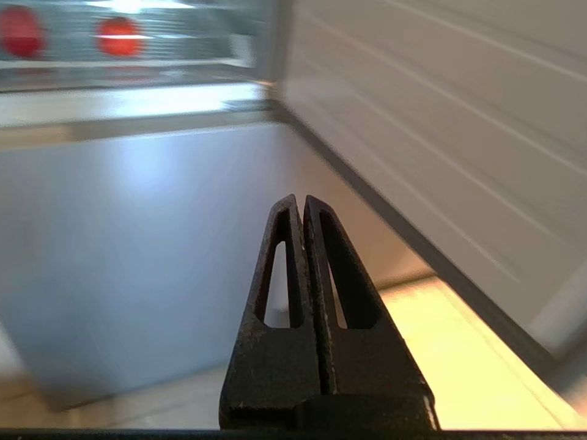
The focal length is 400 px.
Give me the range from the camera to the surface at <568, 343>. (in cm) Close to 35.5 cm.
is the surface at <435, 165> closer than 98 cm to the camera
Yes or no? yes
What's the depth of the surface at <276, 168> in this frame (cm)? 82.4 cm.
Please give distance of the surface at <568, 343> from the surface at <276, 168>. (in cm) Looks like 58.6 cm.
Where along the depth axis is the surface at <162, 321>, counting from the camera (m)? Somewhere near 0.954 m.
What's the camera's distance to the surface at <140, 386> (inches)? Its depth is about 43.0 in.
